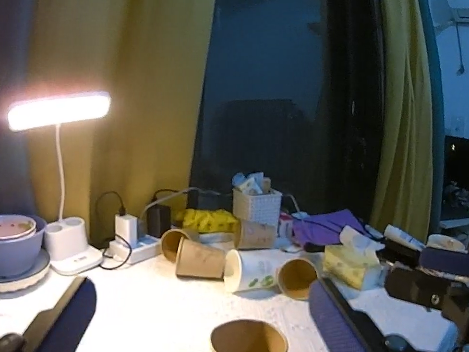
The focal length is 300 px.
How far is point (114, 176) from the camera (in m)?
0.611
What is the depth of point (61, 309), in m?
0.085
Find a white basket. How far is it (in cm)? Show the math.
Position in the image: (262, 209)
Edges: (233, 204), (280, 208)
Size in pixels = √((280 - 233)² + (208 - 204)²) = 47 px
True size ≈ 11.9 cm
Distance = focal length × true size / size in pixels = 300 × 11.9 / 47 = 76.0 cm
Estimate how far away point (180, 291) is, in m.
0.481
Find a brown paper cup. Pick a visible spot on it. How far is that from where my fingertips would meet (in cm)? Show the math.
Where the fingertips would meet: pixel (199, 280), depth ≈ 13.1 cm
Brown paper cup: pixel (195, 259), depth ≈ 50.6 cm
Ahead = object depth - fingertip depth = 50.6 - 13.1 = 37.5 cm
Right of the fingertips ≈ -0.7 cm
Down from the fingertips ≈ 6.2 cm
Straight-line distance = √(ahead² + right² + down²) = √(37.5² + (-0.7)² + 6.2²) = 38.0 cm
